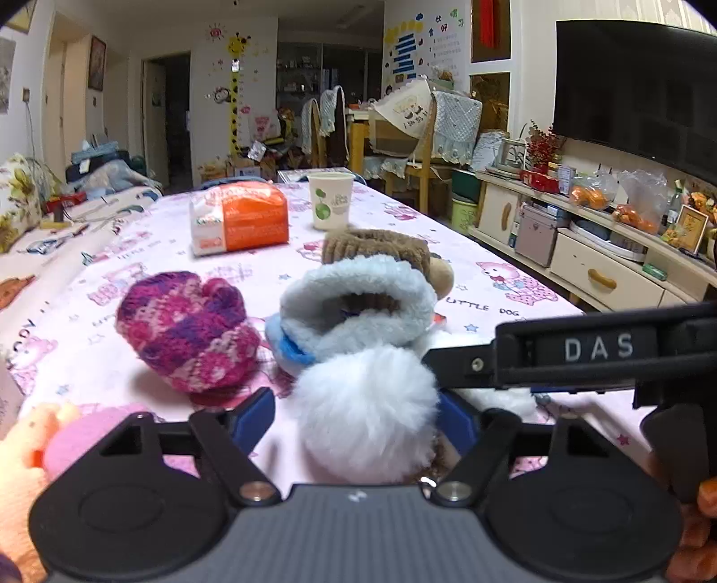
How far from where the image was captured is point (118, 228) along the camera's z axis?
87.7 centimetres

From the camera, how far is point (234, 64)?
115.28 inches

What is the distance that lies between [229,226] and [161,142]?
460.7 centimetres

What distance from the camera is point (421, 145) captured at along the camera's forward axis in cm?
173.1

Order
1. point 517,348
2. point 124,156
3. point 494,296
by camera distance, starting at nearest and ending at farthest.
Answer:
point 517,348 < point 494,296 < point 124,156

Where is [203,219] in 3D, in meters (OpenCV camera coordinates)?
(-0.177, -0.110, 0.351)

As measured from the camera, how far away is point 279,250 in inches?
15.42

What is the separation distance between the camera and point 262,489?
0.06 meters

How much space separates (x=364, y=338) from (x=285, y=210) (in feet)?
0.93

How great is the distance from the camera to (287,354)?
17.5 cm

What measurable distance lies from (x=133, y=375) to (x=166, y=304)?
2.79 inches

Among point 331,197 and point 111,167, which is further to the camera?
point 111,167

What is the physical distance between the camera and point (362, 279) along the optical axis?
6.16 inches

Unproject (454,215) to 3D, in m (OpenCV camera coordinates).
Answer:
(0.584, -0.589, 1.872)

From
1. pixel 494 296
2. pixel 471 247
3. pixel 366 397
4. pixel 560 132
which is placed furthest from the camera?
pixel 560 132

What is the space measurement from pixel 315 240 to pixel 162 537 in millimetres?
412

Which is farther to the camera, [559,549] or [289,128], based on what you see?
[289,128]

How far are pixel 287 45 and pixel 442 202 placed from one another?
3.54m

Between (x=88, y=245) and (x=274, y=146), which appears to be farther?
(x=274, y=146)

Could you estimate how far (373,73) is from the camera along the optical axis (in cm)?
409.3

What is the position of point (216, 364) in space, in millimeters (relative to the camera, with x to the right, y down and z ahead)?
(-76, 27, 171)

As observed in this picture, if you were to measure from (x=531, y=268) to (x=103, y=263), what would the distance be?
1553mm

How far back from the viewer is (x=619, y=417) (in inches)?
6.58
